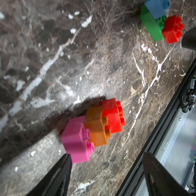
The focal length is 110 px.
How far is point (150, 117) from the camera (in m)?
0.25
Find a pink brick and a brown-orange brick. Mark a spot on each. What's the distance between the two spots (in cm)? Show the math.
Pink brick: pixel (76, 140), depth ≈ 10.3 cm
Brown-orange brick: pixel (95, 126), depth ≈ 11.7 cm
Difference across the image ≈ 1.9 cm
Depth difference = 11.7 − 10.3 = 1.4 cm
Total distance = √(difference across the image² + depth difference²) = √(1.9² + 1.4²) = 2.4 cm
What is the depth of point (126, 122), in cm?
19.9
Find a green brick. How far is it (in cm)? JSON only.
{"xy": [152, 25], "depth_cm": 19.7}
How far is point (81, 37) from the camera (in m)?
0.13
